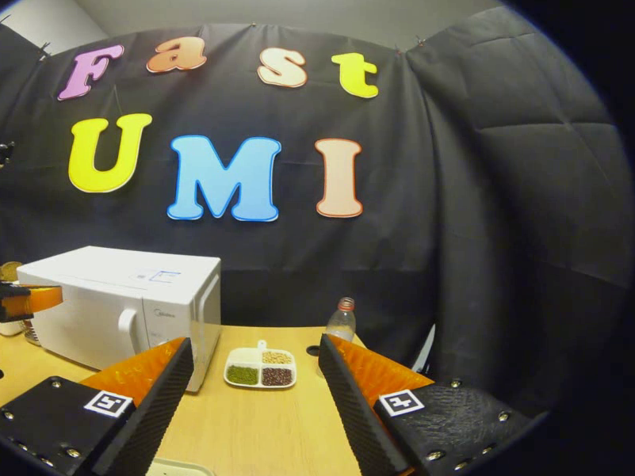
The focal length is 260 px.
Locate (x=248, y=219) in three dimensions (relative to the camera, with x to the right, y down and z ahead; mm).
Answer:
(-210, -64, 759)

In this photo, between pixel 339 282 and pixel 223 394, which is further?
pixel 339 282

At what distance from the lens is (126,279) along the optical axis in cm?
33.9

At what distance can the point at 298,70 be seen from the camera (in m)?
0.761

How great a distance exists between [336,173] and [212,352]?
69.8 centimetres

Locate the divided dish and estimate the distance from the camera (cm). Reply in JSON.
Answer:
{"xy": [259, 369], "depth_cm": 46.3}

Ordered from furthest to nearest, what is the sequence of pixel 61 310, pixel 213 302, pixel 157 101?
pixel 157 101 → pixel 213 302 → pixel 61 310

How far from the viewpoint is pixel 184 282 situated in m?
0.383

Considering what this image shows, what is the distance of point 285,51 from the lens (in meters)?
0.743

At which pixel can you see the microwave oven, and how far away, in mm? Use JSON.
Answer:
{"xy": [120, 309], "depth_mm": 285}

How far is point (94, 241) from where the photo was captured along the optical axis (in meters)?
0.621

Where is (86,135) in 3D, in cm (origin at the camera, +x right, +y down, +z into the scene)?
(-79.9, -43.7, 56.1)

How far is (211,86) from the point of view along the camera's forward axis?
68.5 cm

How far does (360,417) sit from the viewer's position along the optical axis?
0.073 m

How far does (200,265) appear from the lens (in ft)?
1.625

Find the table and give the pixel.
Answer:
[255,436]

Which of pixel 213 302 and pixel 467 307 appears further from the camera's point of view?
pixel 467 307

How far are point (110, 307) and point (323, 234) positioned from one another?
0.643 m

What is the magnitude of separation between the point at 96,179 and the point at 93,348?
0.664 m

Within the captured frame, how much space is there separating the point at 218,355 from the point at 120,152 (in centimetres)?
78.7
